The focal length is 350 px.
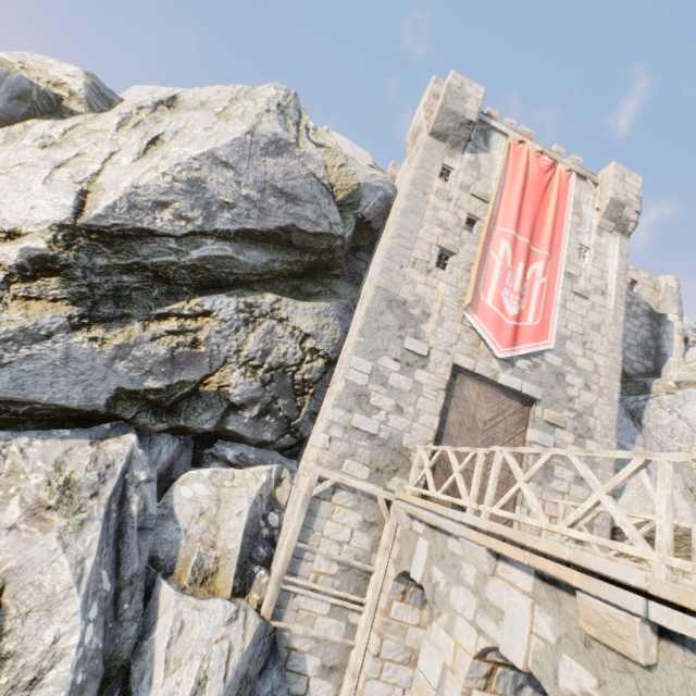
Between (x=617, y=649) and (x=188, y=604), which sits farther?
(x=188, y=604)

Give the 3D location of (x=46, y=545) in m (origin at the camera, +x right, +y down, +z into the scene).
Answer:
(-5.06, 3.31, 5.84)

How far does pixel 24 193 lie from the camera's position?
833 centimetres

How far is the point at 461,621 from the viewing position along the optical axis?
5.43 m

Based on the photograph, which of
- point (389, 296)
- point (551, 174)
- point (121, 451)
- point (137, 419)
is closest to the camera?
point (121, 451)

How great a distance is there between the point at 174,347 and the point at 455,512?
24.1 feet

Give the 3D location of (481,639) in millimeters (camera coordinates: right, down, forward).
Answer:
(1895, 4153, 4949)

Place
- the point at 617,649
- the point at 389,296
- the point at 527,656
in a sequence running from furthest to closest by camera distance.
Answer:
1. the point at 389,296
2. the point at 527,656
3. the point at 617,649

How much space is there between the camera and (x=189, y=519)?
26.2ft

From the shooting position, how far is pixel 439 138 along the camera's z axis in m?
12.5

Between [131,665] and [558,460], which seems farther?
[558,460]

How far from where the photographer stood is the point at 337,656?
25.3ft

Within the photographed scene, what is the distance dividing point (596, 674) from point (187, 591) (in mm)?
6795

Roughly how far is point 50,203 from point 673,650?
12.3m

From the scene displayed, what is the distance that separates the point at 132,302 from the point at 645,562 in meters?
16.4

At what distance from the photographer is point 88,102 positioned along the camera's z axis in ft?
42.7

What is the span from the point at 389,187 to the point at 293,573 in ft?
43.3

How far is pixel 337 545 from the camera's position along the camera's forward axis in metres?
8.28

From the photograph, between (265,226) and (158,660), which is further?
(265,226)

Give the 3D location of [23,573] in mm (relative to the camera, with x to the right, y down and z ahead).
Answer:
(-5218, 3627, 5594)

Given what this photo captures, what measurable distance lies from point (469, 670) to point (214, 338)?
27.6ft

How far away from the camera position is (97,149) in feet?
31.9

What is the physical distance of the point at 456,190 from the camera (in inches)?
478
